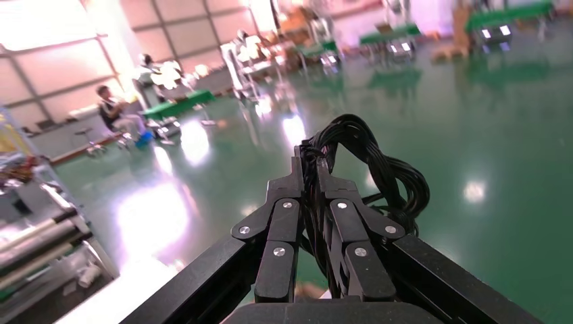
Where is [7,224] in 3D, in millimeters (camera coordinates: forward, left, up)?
(1309, 1259, -268)

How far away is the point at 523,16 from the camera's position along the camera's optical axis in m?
5.72

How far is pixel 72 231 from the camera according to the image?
1135mm

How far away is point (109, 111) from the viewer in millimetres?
6211

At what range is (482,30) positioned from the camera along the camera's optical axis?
6.15 meters

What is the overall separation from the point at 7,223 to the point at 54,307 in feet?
1.43

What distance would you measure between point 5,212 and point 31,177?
7.19 inches

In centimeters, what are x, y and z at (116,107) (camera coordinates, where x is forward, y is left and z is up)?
(622.9, 366.8, 121.4)

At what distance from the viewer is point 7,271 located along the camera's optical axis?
39.34 inches

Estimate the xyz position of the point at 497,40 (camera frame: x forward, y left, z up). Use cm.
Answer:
(619.3, -443.0, 264.6)

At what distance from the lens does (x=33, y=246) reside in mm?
1052

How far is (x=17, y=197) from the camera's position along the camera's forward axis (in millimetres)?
1334

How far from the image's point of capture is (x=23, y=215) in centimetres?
134.6

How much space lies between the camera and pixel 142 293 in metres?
0.84

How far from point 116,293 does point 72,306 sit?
70.2cm

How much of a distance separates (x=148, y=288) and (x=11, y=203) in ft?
3.26
